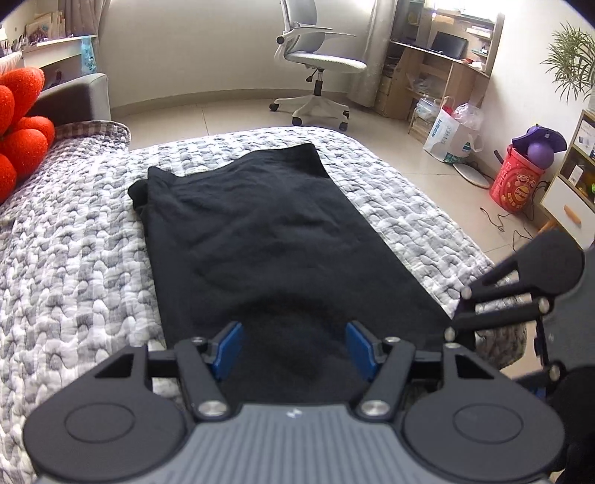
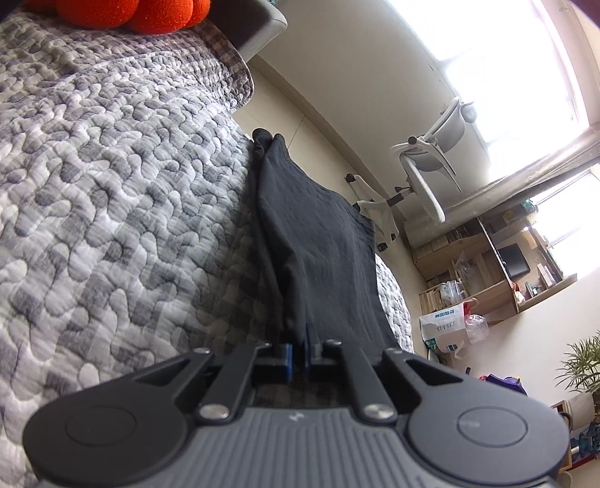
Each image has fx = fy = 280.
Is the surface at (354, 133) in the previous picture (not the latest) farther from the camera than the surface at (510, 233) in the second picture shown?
Nope.
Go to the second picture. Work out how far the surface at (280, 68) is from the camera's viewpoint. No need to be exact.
~1.7 m.
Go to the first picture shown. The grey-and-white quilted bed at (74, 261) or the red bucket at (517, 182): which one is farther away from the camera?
The red bucket.
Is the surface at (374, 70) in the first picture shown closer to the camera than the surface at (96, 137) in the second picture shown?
Nope.
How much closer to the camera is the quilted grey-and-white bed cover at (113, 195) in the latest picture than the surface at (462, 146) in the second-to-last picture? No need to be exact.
1.3 m.
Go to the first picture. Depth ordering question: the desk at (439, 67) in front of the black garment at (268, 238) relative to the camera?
Nope.
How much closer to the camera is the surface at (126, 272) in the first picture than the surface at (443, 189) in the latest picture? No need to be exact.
1.9 m.
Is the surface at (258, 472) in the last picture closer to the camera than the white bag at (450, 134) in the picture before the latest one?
Yep.
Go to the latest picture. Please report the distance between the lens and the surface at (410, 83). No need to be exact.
~1.6 m.
